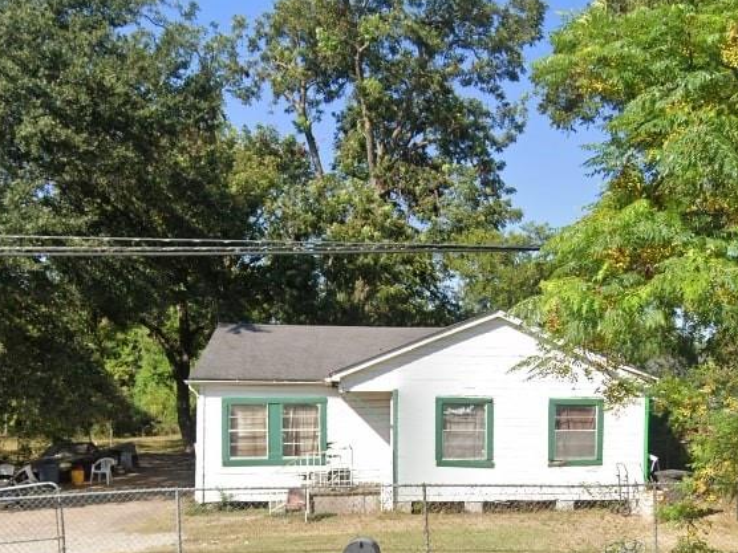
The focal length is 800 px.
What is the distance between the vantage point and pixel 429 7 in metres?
32.7

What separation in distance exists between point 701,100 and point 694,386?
96.5 inches

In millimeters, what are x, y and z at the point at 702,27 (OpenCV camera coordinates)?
(2484, -1848, 5862)

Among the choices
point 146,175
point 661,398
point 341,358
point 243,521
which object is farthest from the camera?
point 146,175

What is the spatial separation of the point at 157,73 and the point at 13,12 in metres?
3.76

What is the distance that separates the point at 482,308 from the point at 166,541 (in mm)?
18641

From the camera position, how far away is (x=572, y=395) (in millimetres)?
15320

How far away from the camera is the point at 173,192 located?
2383cm

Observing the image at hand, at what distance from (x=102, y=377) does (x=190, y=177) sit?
643cm

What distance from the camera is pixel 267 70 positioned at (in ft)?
109

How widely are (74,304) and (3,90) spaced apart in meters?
5.04

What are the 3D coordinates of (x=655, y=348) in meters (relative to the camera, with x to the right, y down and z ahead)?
(2.11, 0.53, 5.68)

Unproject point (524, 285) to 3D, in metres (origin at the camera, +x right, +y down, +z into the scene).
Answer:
(5.16, 0.32, 25.89)

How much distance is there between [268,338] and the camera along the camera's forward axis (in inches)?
715

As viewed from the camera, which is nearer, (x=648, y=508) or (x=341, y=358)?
(x=648, y=508)

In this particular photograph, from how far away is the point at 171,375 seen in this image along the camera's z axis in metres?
39.6

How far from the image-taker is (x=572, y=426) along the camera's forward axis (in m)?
15.4

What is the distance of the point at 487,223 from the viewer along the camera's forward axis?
28065 millimetres

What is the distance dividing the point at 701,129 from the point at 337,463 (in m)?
11.8

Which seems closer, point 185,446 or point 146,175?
point 146,175

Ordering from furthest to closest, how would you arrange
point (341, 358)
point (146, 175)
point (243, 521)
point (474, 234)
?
1. point (474, 234)
2. point (146, 175)
3. point (341, 358)
4. point (243, 521)

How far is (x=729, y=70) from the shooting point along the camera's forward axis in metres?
5.82

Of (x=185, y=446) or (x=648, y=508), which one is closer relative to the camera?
(x=648, y=508)
